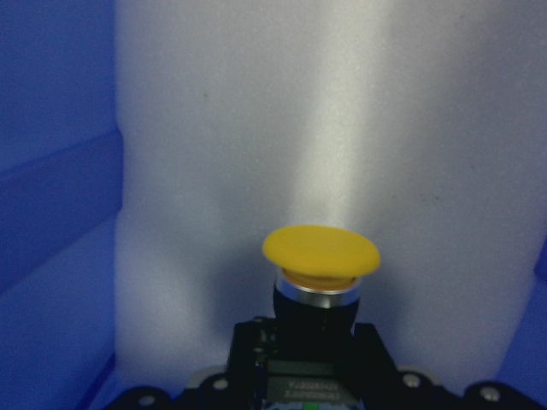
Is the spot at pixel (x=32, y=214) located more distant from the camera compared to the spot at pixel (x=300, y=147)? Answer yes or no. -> No.
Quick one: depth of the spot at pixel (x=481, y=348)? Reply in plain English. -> About 177 mm from the camera.
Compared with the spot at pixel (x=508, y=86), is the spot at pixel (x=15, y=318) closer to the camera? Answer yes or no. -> Yes.
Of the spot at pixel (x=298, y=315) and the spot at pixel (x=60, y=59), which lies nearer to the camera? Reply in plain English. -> That's the spot at pixel (x=60, y=59).
